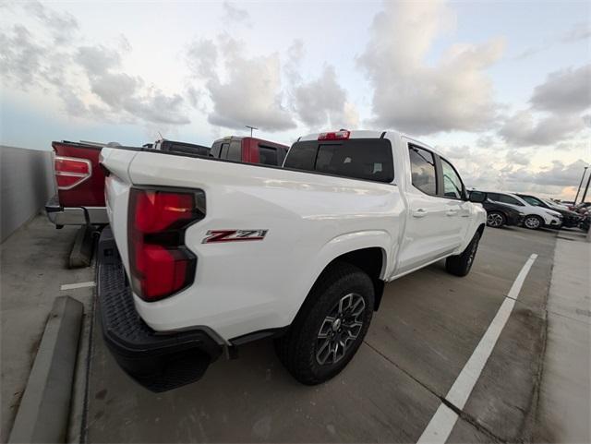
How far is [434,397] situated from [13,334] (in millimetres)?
3416

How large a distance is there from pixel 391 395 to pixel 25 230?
6315 millimetres

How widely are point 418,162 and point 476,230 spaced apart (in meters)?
2.85

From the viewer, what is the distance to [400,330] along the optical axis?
2.85 metres

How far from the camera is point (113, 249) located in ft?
6.58

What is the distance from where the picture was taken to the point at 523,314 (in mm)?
3531

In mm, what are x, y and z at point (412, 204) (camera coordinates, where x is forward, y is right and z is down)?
(2480, 1107, -166)

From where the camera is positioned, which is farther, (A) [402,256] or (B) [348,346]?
(A) [402,256]

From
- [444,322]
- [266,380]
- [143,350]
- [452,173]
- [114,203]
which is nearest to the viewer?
[143,350]

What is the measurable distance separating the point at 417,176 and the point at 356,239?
1.37 meters

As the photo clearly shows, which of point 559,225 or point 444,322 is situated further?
point 559,225

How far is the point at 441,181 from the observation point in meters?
3.23

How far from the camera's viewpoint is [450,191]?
3.57m

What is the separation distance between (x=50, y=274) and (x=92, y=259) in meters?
0.60

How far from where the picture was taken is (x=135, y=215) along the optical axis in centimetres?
111

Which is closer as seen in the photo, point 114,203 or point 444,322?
point 114,203

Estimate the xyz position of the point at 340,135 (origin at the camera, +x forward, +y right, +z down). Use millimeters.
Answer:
(2912, 498, -966)

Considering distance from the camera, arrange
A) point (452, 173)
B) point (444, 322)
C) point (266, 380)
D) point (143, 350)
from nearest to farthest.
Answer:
1. point (143, 350)
2. point (266, 380)
3. point (444, 322)
4. point (452, 173)

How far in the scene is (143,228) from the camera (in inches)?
43.1

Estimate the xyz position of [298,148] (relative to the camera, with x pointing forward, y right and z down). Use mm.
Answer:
(3443, 43, -972)

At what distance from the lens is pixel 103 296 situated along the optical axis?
152 centimetres

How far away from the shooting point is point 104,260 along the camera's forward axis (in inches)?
76.8

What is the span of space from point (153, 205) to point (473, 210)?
184 inches
